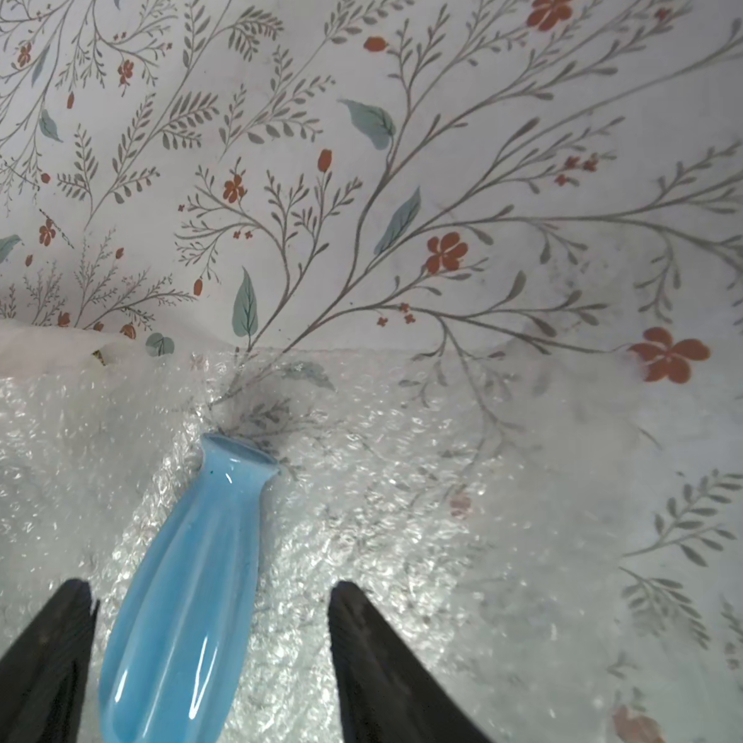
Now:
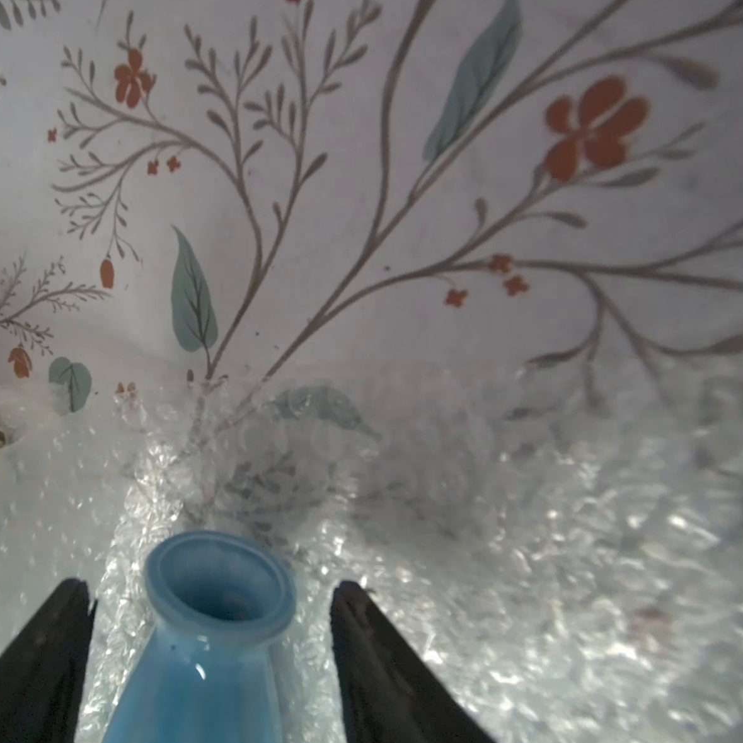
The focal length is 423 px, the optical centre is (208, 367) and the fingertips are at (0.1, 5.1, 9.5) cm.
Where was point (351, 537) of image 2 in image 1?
[314, 449]
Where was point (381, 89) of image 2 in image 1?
[358, 218]
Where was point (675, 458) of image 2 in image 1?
[472, 410]
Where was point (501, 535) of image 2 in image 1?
[389, 449]
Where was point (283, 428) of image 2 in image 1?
[285, 384]
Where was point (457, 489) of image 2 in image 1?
[371, 423]
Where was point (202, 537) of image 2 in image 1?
[231, 435]
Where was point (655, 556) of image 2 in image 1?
[459, 462]
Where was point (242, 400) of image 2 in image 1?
[266, 366]
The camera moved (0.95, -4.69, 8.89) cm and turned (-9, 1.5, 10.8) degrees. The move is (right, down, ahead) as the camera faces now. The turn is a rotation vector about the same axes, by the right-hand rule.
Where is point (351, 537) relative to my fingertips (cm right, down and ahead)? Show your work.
Match in image 1: (314, 449)
Lens distortion: small
Corrected for the turn = (314, 449) rotated by (9, -1.5, -10.8) degrees = (308, 362)
Shift in y = 362 - 537 = -175 px
Pixels from centre = 362 - 367 = -5 px
Depth = (focal length · move down - pixels from centre · move ahead) / shift = (423 · (-4.69) - (-5) · 8.89) / (-175) = (-1983.87 - (-44.45)) / (-175) = -1939.42 / (-175) = 11.1 cm
Right of the camera ≈ 3.7 cm
Down from the camera ≈ 4.2 cm
From the fingertips = (right, down, depth) - fingertips = (3.7, 4.2, 11.1) - (0.1, 5.1, 9.5) = (3.6, -0.9, 1.6) cm
Between the fingers? no
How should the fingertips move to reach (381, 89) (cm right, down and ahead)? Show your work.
Match in image 1: (358, 218)
Lens distortion: small
Corrected for the turn = (358, 218) rotated by (9, -1.5, -10.8) degrees = (318, 113)
Shift in x = 318 - 381 = -63 px
Pixels from centre = 318 - 208 = 110 px
Depth = (focal length · move right - pixels from centre · move ahead) / shift = (423 · 0.95 - 110 · 8.89) / (-63) = (401.85 - 977.9) / (-63) = -576.05 / (-63) = 9.1 cm
Right of the camera ≈ 3.7 cm
Down from the camera ≈ -5.6 cm
From the fingertips = (right, down, depth) - fingertips = (3.7, -5.6, 9.1) - (0.1, 5.1, 9.5) = (3.6, -10.7, -0.4) cm
Between the fingers? no
